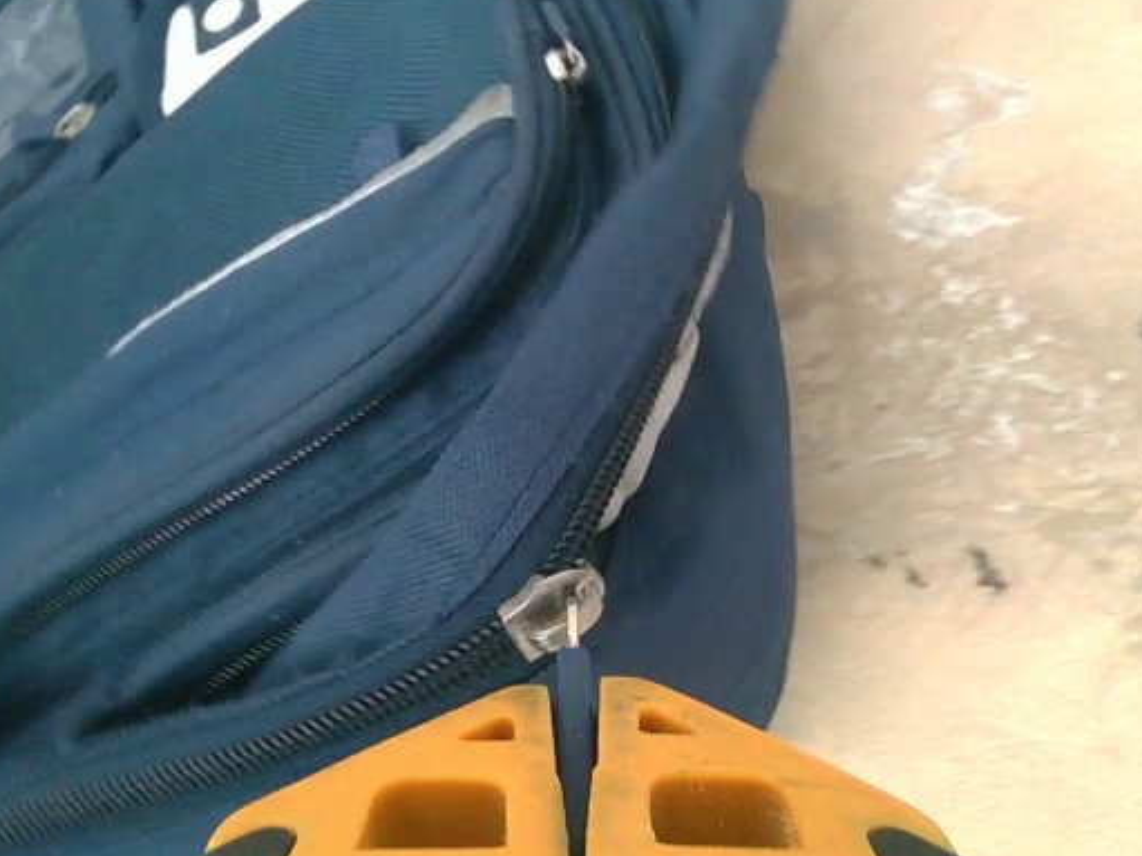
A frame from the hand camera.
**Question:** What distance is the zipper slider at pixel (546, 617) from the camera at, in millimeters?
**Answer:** 109mm

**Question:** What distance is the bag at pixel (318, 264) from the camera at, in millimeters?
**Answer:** 157mm

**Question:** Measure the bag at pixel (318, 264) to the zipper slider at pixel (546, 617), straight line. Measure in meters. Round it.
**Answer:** 0.08m

